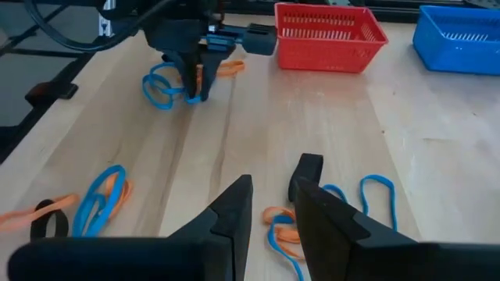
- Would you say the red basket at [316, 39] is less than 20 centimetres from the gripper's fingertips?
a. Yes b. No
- b. No
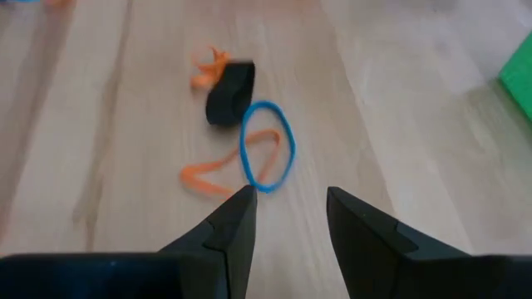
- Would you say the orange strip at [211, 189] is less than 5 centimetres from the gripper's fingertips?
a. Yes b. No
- b. No
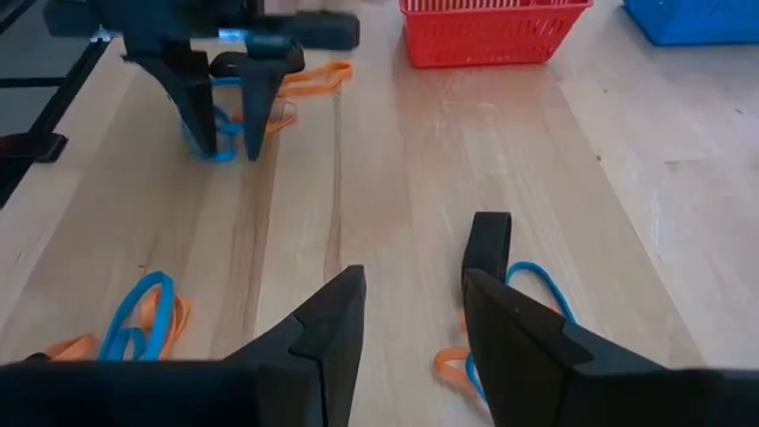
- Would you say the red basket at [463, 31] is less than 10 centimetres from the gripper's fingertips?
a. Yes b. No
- b. No
